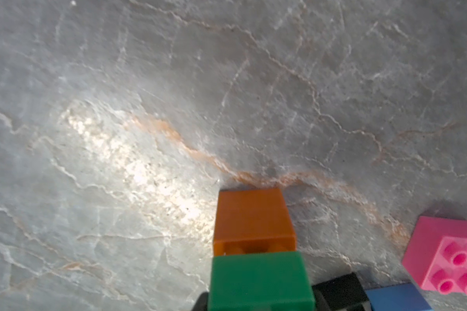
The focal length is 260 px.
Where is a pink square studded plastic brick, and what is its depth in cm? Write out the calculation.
Position in the image: (448, 257)
Opposite edges: (438, 291), (464, 221)
Size in pixels = √((464 - 438)² + (291 - 221)²) = 75 px
True size ≈ 3.9 cm
Distance from the camera = focal length · true size / size in pixels = 260 · 3.9 / 75 = 13.5 cm
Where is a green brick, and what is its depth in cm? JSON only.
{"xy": [260, 301], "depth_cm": 7.0}
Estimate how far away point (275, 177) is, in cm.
13.1
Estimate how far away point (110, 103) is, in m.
0.113
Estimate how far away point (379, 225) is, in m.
0.146
